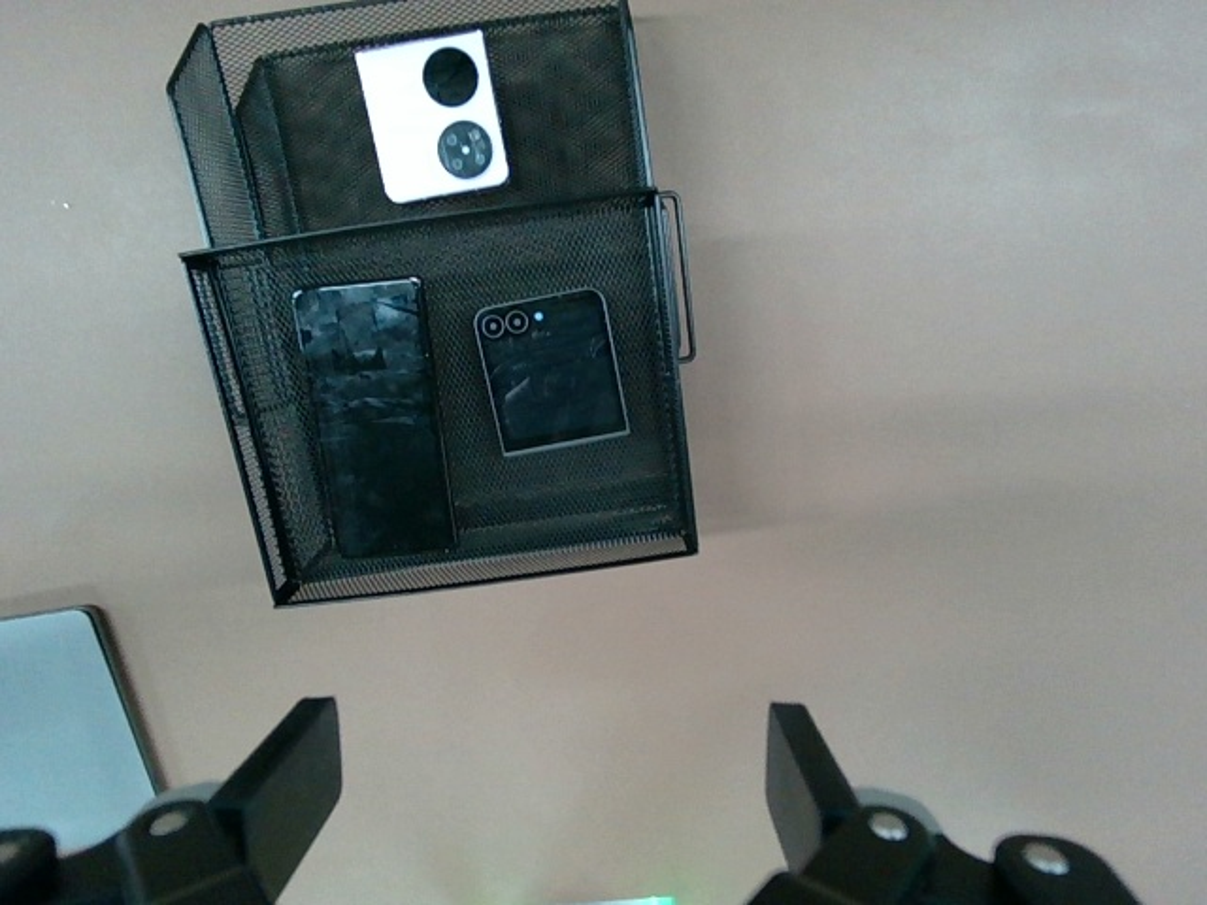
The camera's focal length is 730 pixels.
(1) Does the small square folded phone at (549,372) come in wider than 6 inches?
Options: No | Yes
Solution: No
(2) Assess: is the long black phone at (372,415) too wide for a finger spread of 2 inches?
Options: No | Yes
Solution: Yes
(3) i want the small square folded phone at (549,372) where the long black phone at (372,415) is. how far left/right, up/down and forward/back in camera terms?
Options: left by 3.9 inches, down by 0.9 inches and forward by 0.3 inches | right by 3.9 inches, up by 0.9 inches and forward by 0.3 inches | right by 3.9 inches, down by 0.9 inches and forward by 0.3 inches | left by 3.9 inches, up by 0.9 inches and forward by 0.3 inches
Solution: left by 3.9 inches, down by 0.9 inches and forward by 0.3 inches
